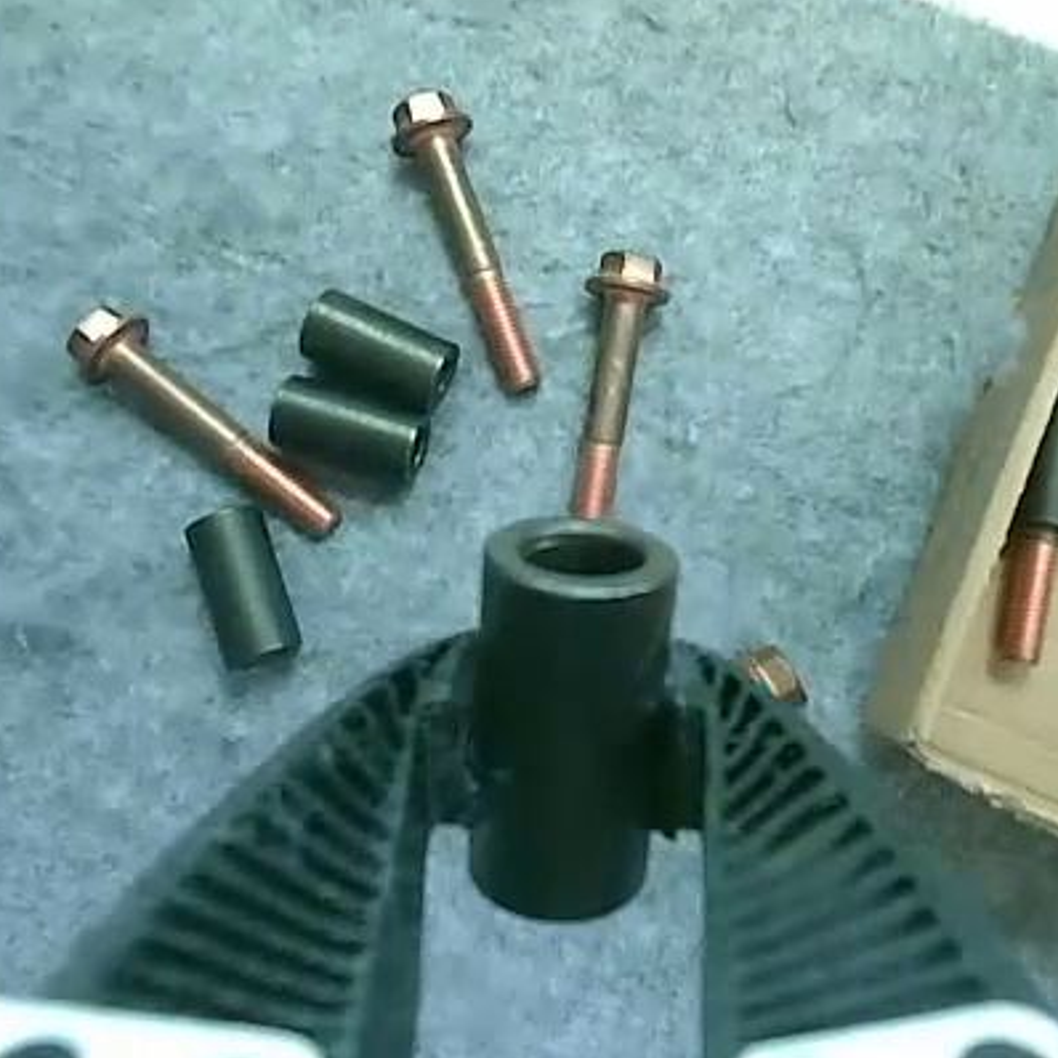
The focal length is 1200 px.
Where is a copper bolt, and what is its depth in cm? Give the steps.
Pixel: (107, 341)
Edges: (83, 317), (291, 523)
Apparent span = √((291 − 83)² + (523 − 317)²) = 293 px
Physical span ≈ 6.7 cm
Distance from the camera = focal length × physical span / apparent span = 1200 × 6.7 / 293 = 27.4 cm
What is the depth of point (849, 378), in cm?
29.4
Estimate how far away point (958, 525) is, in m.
0.256
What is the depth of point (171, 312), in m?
0.297
